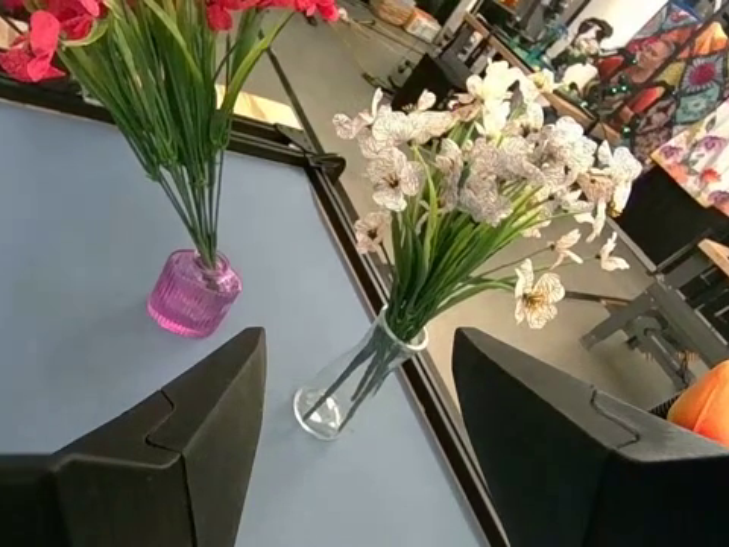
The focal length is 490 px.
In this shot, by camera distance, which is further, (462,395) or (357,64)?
(357,64)

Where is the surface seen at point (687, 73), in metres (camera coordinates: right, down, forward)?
(2.347, -1.458, 3.738)

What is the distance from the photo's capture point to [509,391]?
0.09 metres

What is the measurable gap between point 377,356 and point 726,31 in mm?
4559

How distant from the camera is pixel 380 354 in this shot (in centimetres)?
40.3

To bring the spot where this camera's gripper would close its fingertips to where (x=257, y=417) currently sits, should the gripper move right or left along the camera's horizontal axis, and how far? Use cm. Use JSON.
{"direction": "left", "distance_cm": 2.2}

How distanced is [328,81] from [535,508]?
354.2cm

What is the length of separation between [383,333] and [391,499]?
0.561ft

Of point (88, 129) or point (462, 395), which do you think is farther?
point (88, 129)

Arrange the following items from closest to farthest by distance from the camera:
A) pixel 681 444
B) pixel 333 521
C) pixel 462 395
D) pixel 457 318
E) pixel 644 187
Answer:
pixel 681 444 < pixel 462 395 < pixel 333 521 < pixel 457 318 < pixel 644 187

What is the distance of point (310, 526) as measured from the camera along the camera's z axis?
0.39 meters

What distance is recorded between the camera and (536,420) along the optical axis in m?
0.08

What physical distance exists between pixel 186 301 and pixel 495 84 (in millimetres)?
299

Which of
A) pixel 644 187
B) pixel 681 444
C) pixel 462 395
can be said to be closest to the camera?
pixel 681 444

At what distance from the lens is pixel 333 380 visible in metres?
0.46

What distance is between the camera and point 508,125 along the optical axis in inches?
11.41

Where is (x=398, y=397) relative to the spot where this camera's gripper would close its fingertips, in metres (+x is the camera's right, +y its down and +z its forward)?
(0.035, 0.119, 0.441)

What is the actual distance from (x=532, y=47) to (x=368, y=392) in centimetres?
362.4

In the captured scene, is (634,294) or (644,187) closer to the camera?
(634,294)

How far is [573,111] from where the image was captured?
10.151 ft

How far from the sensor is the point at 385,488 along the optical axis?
0.46 metres

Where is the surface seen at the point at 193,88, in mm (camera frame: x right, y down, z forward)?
(-105, -114, 294)

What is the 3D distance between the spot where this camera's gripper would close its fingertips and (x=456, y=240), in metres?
0.20

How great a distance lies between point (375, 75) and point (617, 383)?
279.6 centimetres

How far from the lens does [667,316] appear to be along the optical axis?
103.03 inches

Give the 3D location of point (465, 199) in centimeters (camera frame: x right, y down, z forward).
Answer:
(5.5, -4.1, 27.6)

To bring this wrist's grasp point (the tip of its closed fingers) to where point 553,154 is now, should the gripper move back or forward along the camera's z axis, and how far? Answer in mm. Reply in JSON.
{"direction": "forward", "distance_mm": 153}
